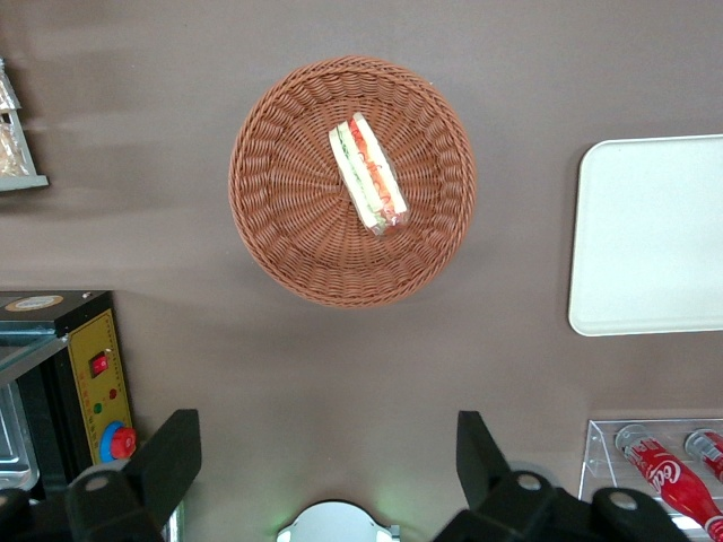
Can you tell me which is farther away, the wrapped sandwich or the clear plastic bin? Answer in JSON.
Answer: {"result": "clear plastic bin"}
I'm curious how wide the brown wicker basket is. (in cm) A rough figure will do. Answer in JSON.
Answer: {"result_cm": 29}
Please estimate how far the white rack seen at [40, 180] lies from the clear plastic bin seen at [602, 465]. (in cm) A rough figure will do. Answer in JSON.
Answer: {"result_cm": 90}
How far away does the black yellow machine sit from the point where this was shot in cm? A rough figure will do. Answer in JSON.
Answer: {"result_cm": 52}
